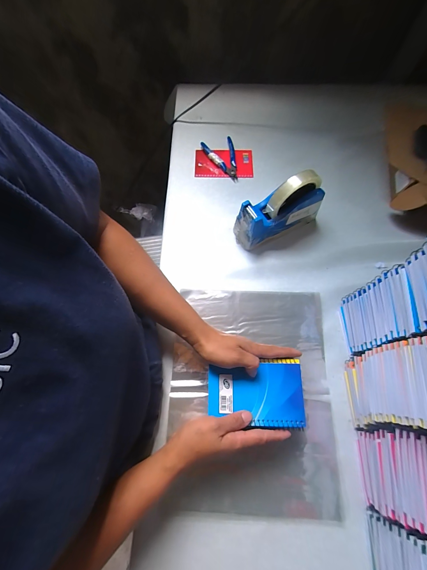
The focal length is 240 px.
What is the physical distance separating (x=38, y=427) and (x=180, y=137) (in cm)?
62.9

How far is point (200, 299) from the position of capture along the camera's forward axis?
44.3 centimetres

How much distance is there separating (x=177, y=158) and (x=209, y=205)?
14.9 centimetres

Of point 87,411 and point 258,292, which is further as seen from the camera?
point 258,292

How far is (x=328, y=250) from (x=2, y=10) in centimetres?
97.0

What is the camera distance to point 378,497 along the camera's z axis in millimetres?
308

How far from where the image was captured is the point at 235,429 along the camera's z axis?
309 mm

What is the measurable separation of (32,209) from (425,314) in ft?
1.218

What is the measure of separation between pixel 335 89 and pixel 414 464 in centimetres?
80.7

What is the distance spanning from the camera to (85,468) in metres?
0.188

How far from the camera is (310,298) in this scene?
438 mm

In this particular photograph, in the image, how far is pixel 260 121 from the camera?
0.577m

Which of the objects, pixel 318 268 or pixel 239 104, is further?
pixel 239 104

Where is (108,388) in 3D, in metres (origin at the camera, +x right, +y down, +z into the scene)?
(-0.093, 0.092, 0.214)

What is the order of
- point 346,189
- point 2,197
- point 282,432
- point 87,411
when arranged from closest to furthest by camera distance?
point 2,197, point 87,411, point 282,432, point 346,189

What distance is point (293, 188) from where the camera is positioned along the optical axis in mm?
391

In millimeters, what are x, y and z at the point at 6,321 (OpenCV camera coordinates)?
(-123, 22, 145)

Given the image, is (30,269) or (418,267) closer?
(30,269)

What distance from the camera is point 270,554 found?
32.7cm

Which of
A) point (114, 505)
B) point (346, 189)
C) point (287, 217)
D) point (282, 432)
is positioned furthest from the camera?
point (346, 189)

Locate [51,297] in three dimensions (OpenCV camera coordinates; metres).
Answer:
(-0.114, 0.009, 0.171)

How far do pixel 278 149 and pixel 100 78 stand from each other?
2.030 ft

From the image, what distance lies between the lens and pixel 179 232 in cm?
51.2
